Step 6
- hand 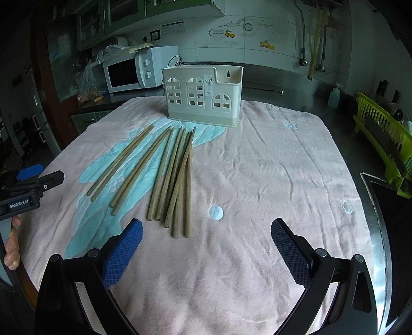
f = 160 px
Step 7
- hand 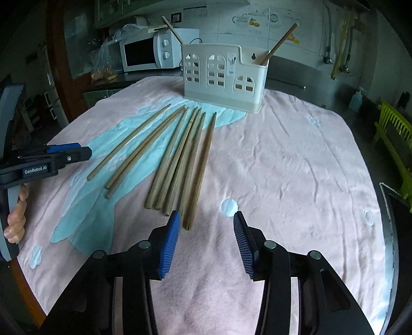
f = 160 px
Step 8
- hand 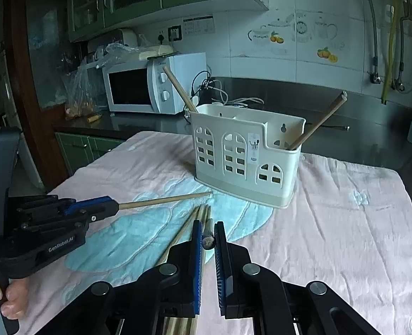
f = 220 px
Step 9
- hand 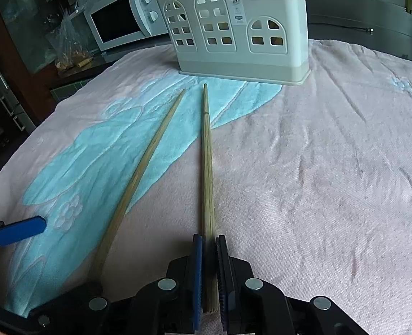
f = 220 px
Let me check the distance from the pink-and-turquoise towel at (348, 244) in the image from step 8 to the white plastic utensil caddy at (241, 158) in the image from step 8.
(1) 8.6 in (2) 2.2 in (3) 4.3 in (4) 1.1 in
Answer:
(1) 8.6 in
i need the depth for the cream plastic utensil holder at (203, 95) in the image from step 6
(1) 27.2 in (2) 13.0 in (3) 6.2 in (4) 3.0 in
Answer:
(2) 13.0 in
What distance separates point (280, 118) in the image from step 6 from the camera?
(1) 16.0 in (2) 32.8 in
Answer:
(1) 16.0 in
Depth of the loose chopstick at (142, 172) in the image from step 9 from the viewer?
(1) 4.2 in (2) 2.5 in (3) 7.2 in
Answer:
(3) 7.2 in
